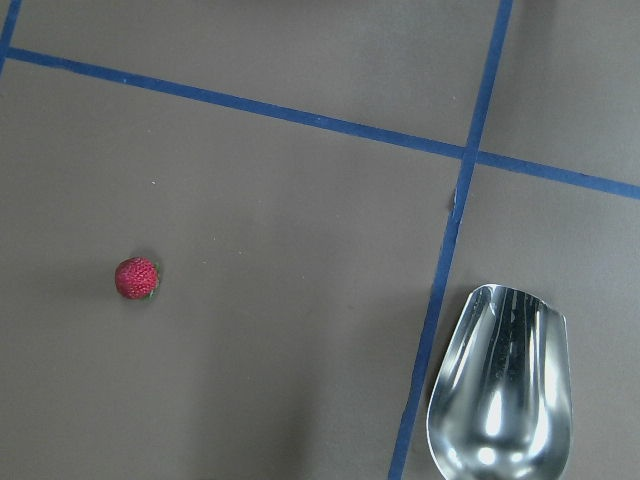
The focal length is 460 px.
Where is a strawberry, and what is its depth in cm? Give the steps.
Location: (136, 279)
Opposite edges: (137, 257), (137, 299)
Apparent span = 299 − 257 = 42 px
Actual span ≈ 3.2 cm
Depth = focal length × actual span / apparent span = 460 × 3.2 / 42 = 35.0 cm
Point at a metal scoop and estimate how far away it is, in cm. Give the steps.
Location: (500, 391)
Opposite edges: (435, 382), (570, 382)
Apparent span = 570 − 435 = 135 px
Actual span ≈ 9.5 cm
Depth = focal length × actual span / apparent span = 460 × 9.5 / 135 = 32.4 cm
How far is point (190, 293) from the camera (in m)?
0.37
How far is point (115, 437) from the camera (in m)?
0.36
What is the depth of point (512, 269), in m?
0.35
